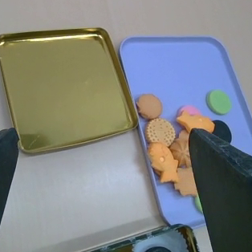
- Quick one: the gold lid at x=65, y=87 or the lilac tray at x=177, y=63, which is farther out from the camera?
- The lilac tray
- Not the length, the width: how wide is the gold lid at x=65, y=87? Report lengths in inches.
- 7.0 inches
